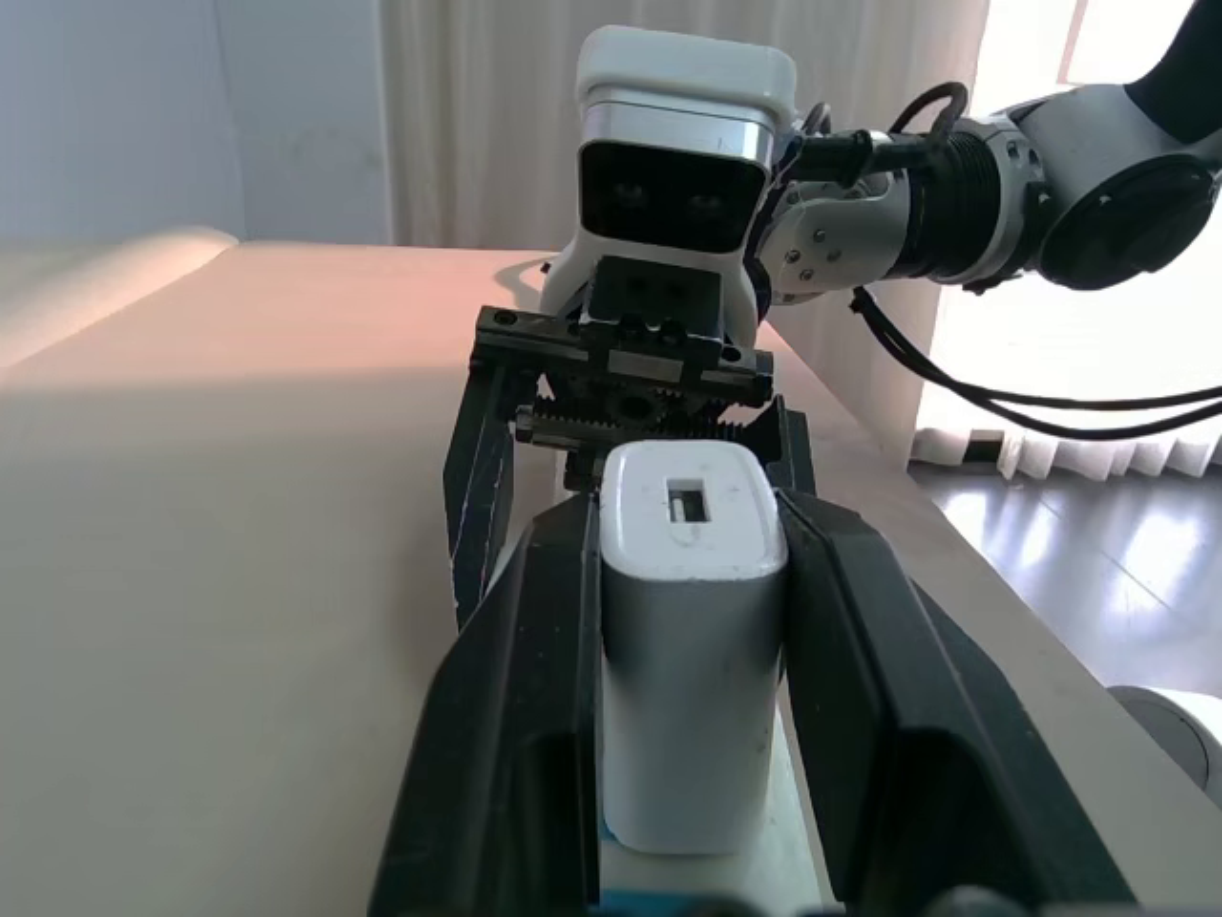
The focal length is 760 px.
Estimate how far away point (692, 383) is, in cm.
19.7
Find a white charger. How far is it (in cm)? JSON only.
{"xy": [688, 667], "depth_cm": 8.9}
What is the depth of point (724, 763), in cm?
9.8
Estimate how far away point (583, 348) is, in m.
0.187
